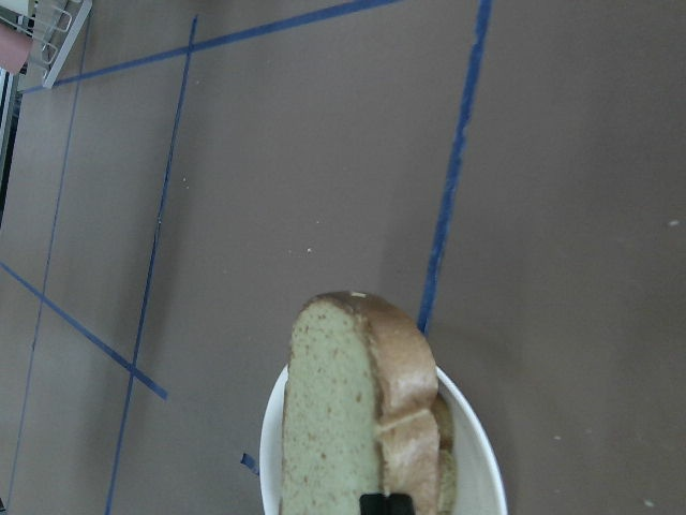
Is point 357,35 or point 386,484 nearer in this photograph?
point 386,484

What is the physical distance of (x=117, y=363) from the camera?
0.65 metres

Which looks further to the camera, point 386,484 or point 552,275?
point 552,275

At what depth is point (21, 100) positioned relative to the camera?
45.36 inches

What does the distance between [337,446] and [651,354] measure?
0.539 ft

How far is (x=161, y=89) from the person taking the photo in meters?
0.64

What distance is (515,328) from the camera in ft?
0.94

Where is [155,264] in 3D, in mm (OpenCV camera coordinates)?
(-229, 10, 602)

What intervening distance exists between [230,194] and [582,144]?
34.0 cm

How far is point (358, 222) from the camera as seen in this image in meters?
0.38

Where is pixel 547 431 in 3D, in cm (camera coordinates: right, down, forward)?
(11.0, 9.6, 26.9)

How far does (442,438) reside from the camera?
0.29 m

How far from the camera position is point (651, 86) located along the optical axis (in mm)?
251

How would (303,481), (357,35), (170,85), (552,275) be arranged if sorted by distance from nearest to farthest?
(303,481), (552,275), (357,35), (170,85)

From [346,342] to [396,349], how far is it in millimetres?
20

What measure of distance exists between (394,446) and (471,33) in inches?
10.87

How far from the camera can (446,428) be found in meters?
0.29

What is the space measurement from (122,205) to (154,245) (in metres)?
0.12

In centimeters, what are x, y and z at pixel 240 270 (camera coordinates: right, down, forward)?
(-10.1, 1.5, 48.1)

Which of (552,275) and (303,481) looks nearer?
(303,481)

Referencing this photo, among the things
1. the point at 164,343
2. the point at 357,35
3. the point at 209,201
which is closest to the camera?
the point at 357,35

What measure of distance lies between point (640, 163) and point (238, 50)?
0.41 meters

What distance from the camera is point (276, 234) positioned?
44.8 centimetres
